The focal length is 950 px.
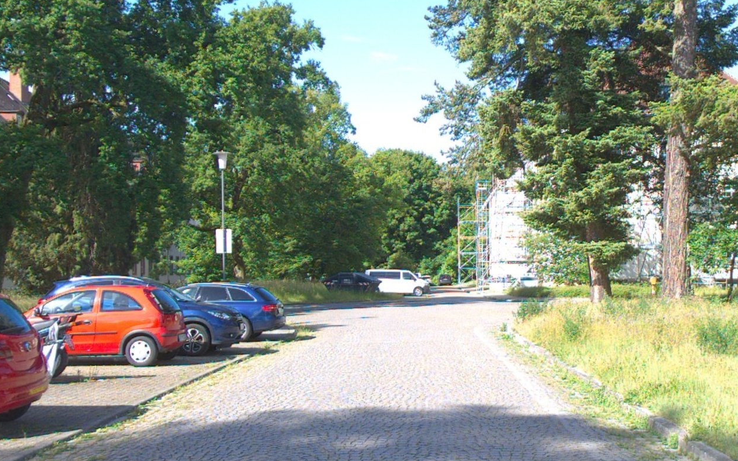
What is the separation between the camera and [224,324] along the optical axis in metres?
20.0

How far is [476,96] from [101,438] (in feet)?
93.0

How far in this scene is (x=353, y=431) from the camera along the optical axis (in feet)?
30.4

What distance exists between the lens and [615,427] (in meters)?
9.75

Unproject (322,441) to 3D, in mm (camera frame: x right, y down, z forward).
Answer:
(-430, 1865, 8762)

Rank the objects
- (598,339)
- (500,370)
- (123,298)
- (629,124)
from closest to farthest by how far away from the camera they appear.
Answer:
1. (500,370)
2. (598,339)
3. (123,298)
4. (629,124)

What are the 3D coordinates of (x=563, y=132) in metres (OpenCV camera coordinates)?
(6.78, -3.26, 32.81)

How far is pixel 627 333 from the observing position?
1771 centimetres

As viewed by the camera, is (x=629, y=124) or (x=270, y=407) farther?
(x=629, y=124)

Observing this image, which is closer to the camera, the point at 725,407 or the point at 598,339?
the point at 725,407

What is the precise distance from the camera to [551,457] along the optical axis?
7.92m

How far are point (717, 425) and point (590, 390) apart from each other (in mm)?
4950

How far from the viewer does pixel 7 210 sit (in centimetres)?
3738

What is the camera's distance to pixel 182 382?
1482 cm

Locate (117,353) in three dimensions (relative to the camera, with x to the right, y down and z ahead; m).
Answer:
(-4.57, 2.15, 17.69)

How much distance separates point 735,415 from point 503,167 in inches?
976

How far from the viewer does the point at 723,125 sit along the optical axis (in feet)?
80.2

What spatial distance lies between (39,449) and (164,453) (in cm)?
157

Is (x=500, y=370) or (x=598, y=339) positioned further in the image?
(x=598, y=339)

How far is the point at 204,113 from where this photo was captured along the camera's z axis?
39.7 m

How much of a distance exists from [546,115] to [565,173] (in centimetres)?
195

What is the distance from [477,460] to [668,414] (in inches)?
119

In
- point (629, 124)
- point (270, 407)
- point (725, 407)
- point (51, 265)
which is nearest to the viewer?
point (725, 407)
